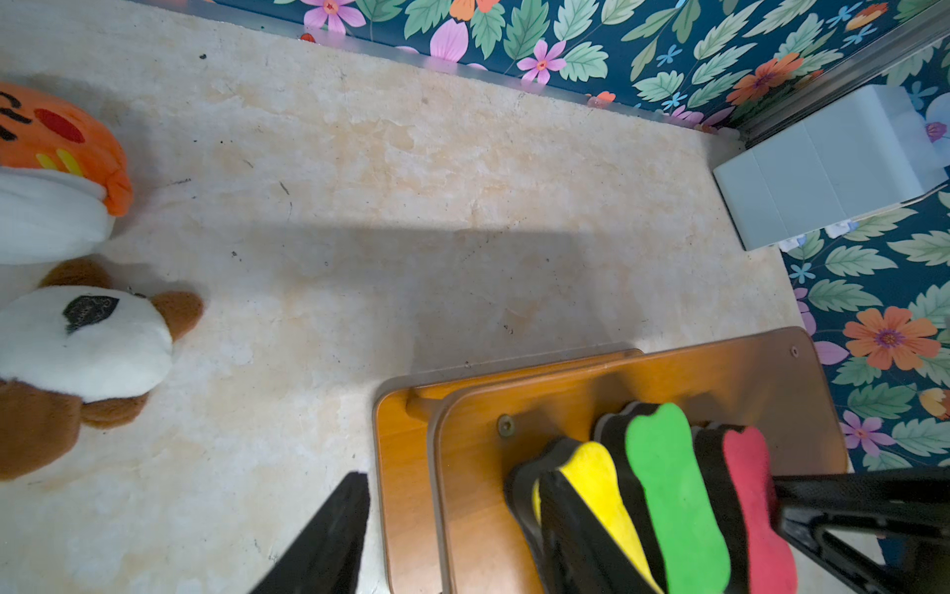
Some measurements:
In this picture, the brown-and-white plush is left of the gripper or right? Left
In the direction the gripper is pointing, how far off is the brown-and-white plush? Around 8.2 cm
